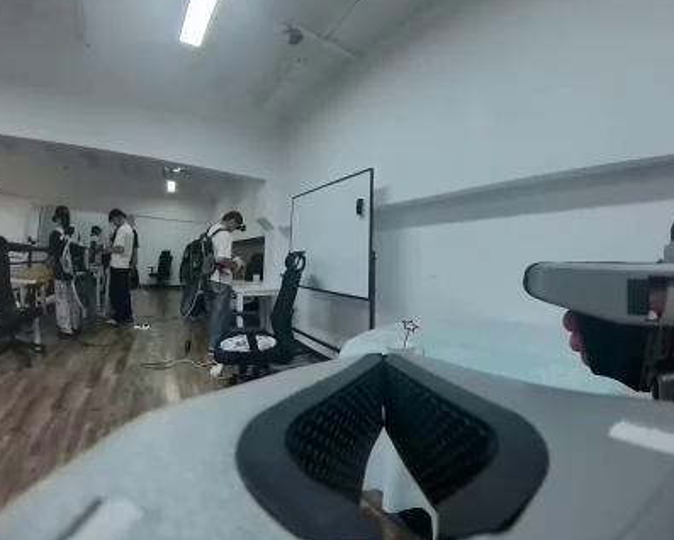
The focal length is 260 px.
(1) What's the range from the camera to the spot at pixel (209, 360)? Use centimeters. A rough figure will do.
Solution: 272 centimeters
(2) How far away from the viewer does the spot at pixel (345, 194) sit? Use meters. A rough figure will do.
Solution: 1.94 meters
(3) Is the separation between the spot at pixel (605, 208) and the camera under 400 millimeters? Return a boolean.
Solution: false
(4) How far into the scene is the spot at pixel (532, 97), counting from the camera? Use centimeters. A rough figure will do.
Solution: 90 centimeters
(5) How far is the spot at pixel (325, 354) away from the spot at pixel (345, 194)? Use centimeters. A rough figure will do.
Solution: 174 centimeters
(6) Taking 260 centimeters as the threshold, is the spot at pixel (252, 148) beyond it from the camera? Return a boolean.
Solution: true
